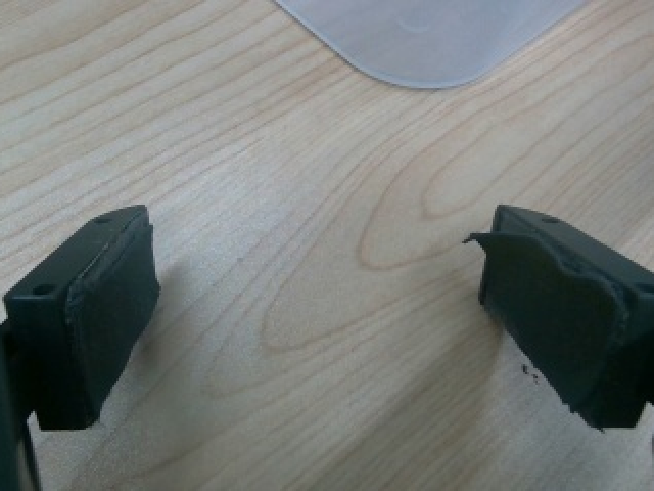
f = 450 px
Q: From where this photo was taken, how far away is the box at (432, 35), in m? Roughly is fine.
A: About 0.14 metres.
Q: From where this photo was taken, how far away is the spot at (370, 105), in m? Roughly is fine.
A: About 0.13 metres.
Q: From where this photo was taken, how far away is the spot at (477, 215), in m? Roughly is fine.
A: About 0.12 metres.
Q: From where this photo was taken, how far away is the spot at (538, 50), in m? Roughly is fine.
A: About 0.15 metres.
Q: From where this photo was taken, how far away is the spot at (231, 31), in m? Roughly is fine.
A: About 0.14 metres.
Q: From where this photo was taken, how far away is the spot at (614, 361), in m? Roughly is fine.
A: About 0.07 metres.
